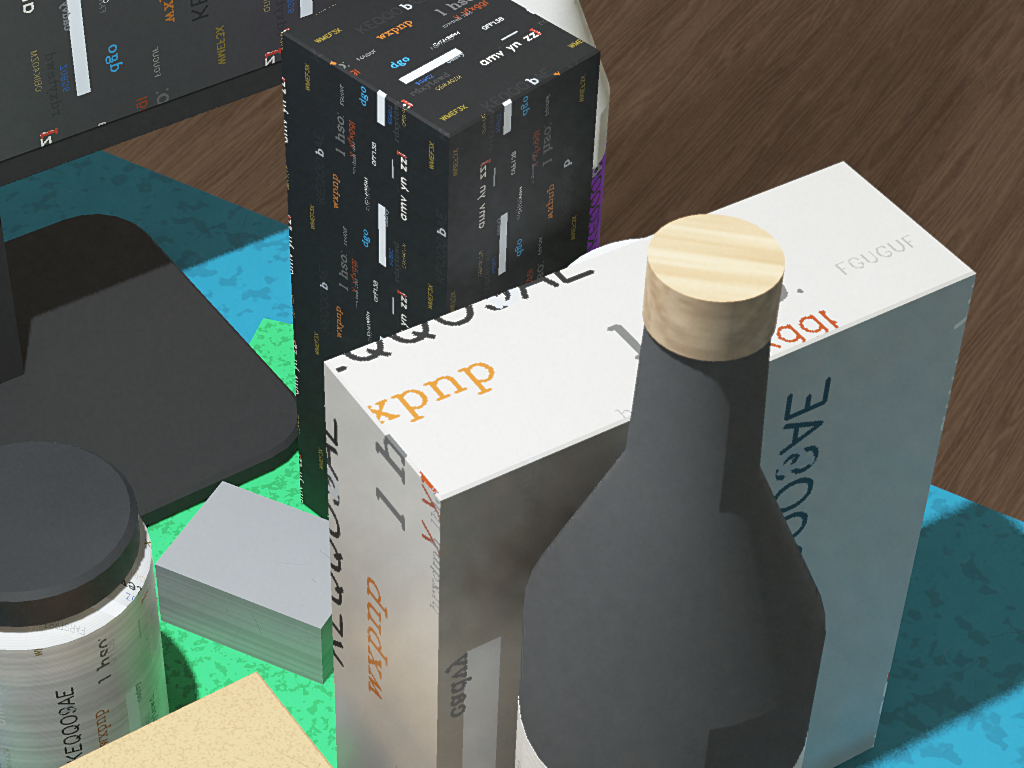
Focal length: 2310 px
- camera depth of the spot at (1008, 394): 2212 mm
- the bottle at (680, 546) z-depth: 536 mm
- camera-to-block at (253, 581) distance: 794 mm
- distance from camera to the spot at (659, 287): 497 mm
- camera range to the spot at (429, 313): 737 mm
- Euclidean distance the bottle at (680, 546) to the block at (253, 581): 289 mm
